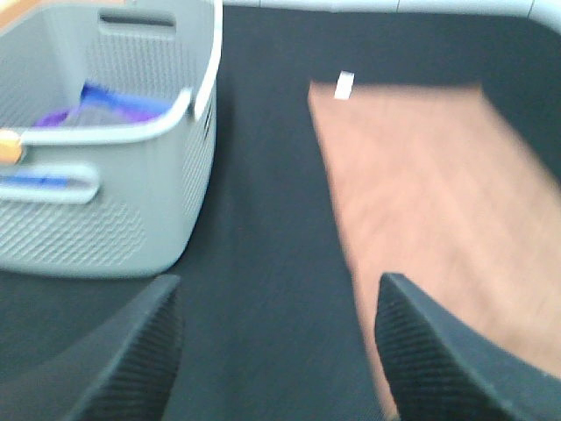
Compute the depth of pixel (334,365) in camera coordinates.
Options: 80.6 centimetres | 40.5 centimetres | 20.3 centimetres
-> 40.5 centimetres
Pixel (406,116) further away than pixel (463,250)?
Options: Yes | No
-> Yes
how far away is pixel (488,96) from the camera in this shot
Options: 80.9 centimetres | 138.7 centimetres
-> 80.9 centimetres
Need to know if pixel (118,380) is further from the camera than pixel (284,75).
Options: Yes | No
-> No
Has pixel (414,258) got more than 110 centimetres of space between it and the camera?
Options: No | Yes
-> No
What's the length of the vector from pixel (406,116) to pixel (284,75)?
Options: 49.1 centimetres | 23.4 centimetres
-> 23.4 centimetres
